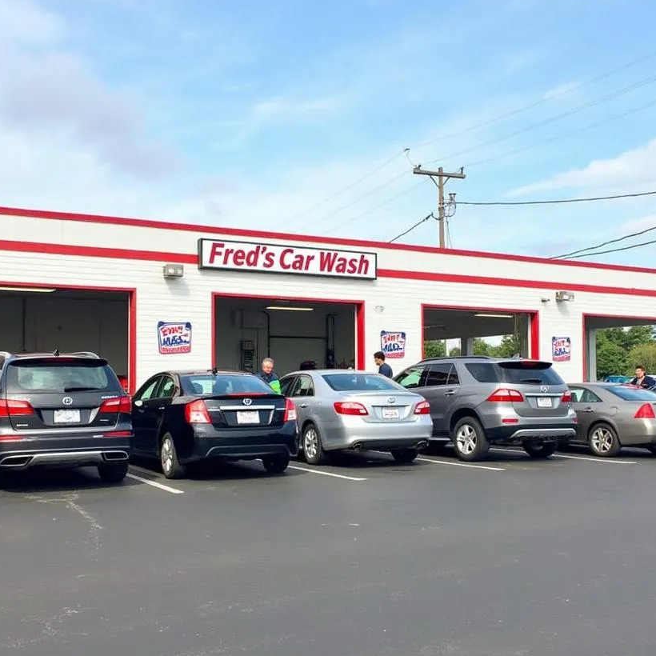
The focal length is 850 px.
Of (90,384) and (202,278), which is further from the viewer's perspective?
(202,278)

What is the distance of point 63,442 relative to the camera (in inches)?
400

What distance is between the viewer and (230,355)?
29.3 meters

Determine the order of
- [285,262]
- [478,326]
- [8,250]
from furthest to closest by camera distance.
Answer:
[478,326], [285,262], [8,250]

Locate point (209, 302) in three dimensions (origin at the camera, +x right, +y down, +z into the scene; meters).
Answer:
(-2.71, -0.57, 19.53)

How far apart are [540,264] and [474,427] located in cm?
1190

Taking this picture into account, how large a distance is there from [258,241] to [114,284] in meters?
3.58

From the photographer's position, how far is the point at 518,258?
78.9 feet

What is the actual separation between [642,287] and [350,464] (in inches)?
648

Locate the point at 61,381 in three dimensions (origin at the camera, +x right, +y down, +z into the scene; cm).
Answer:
(-327, 65, 1050)

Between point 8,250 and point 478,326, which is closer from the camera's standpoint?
point 8,250

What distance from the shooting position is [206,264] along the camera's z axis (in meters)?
19.4

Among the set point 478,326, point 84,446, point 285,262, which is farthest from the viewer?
point 478,326

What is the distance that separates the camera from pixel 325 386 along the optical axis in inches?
521

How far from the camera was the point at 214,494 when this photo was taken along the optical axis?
10.1m

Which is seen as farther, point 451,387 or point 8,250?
point 8,250

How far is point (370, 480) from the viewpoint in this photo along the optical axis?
37.2ft

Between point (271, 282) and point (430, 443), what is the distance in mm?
6828

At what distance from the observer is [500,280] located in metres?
23.6

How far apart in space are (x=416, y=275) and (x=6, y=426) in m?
13.9

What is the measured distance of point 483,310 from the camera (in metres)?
23.4

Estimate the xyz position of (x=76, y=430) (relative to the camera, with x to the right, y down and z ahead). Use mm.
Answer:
(-3029, 1229, 10299)

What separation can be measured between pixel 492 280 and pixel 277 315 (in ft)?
29.6
